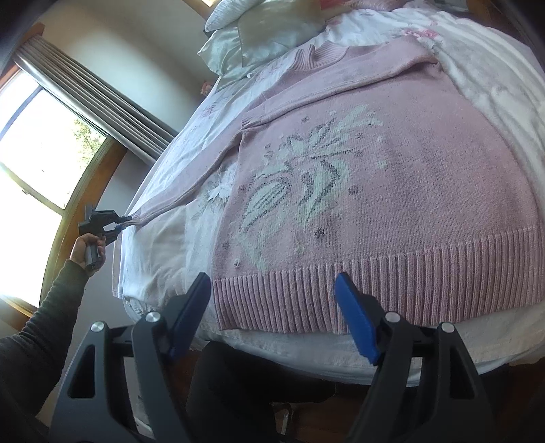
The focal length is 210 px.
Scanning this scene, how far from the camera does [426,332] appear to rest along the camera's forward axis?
2.40 inches

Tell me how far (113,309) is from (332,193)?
1375mm

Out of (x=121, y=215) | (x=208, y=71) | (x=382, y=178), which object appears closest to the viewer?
(x=382, y=178)

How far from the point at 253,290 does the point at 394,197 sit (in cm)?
19.6

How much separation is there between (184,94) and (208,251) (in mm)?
2059

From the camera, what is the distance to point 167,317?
0.074 m

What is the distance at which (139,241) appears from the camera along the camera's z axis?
47.8 cm

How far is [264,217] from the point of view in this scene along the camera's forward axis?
28.4cm

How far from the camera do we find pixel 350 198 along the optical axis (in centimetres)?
21.7

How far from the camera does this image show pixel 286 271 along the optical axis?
0.231 metres

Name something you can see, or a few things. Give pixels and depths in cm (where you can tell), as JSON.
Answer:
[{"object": "bright window", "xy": [37, 160]}, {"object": "shiny grey-green satin pillow", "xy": [269, 37]}, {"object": "pink knitted sweater", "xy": [392, 191], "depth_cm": 18.9}]

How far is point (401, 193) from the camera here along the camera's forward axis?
0.181 metres

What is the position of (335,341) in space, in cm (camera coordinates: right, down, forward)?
(7.0, 13.3, 19.8)

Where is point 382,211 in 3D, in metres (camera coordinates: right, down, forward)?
(0.109, -0.010, 0.189)

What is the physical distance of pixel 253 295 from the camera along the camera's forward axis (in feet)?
0.820

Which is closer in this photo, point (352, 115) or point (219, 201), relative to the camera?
point (352, 115)

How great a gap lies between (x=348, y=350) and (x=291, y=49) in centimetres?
103.0

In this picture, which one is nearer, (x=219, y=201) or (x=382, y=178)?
(x=382, y=178)
